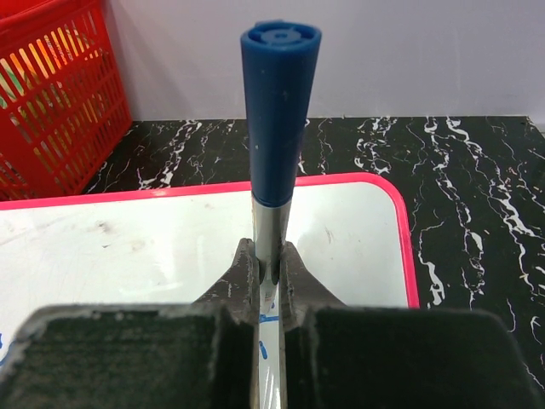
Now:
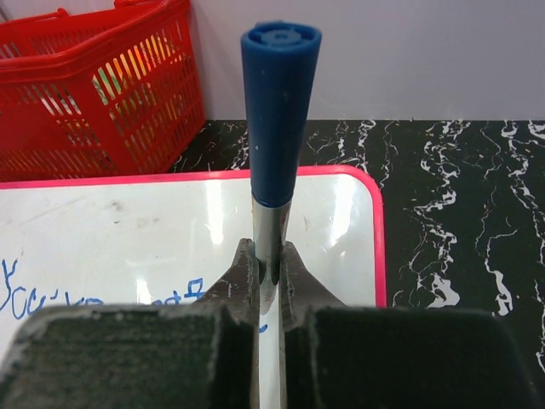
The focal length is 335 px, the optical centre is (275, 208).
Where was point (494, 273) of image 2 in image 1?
[427, 264]
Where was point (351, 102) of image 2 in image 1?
hidden
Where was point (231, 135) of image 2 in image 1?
[161, 137]
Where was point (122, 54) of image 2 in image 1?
[21, 49]
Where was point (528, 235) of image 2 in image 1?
[453, 225]
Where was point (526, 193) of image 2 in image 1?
[449, 186]
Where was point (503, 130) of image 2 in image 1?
[426, 126]
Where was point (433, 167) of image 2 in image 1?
[366, 164]
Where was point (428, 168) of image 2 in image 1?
[362, 165]
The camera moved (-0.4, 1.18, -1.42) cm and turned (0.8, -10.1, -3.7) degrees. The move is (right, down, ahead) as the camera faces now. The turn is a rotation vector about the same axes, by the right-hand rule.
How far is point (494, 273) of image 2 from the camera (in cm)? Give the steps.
Same point in image 1: (427, 264)
Lens distortion: small
With the camera's turn undone = (427, 264) rotated by (-0.8, 10.1, 3.7) degrees = (501, 288)
Disparity in y = 288 - 273 = 15 px
Pixels from centre = 288 - 208 = 80 px
Depth = (focal length * move down - pixels from centre * move ahead) / disparity = (335 * 1.18 - 80 * (-1.42)) / 15 = (395.3 - (-113.6)) / 15 = 508.9 / 15 = 33.9 cm
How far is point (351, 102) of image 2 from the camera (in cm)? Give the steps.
Same point in image 1: hidden, so can't triangulate
Depth by eye ≈ 60.6 cm
